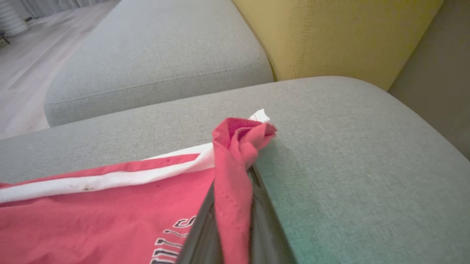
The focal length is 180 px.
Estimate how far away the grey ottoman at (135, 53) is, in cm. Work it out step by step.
Actual size ≈ 47.9 cm
Opposite edges: (64, 68), (250, 29)
Size in pixels = √((250 − 64)² + (68 − 29)²) = 190 px
Distance = focal length × actual size ÷ size in pixels = 180 × 47.9 ÷ 190 = 45.4 cm
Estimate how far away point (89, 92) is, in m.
0.382
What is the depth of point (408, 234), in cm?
13.6
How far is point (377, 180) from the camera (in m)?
0.167
